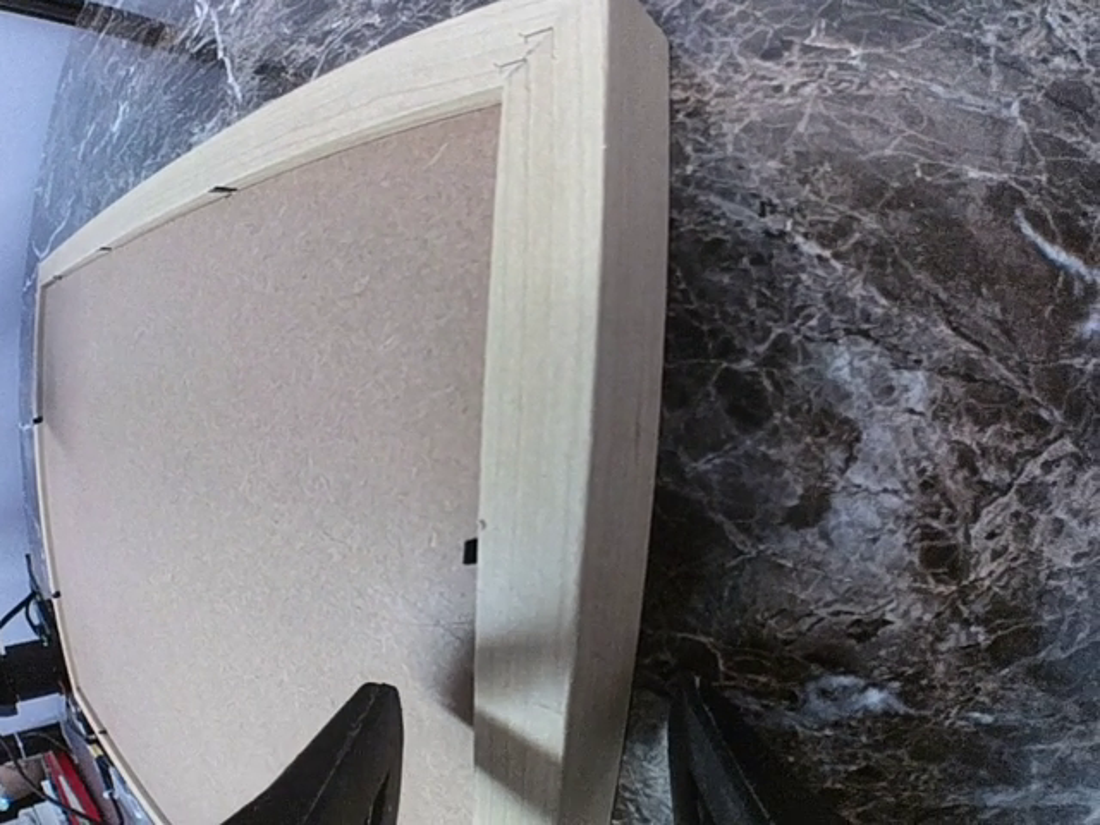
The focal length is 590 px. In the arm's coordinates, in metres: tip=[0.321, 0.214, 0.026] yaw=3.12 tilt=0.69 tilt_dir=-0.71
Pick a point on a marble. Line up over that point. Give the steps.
Marble: pixel (877, 550)
Where the gripper would land: (536, 711)
Gap right in the picture ≈ 0.052 m
Gap up in the picture ≈ 0.031 m
Picture right, in the arm's axes = (cos(yaw), sin(yaw)) = (cos(3.12), sin(3.12)) = (-1.000, 0.022)
Picture up, in the arm's axes = (-sin(yaw), cos(yaw)) = (-0.022, -1.000)
Move = gap right × picture right + gap up × picture up = 0.052 × (-1.000, 0.022) + 0.031 × (-0.022, -1.000) = (-0.053, -0.030) m
Target = tip + move = (0.321, 0.214) + (-0.053, -0.030) = (0.268, 0.184) m
Distance to move = √((-0.053)² + (-0.030)²) = 0.061 m
Lined up before moving (within 0.02 m)? 0.061 ≥ 0.02, so no
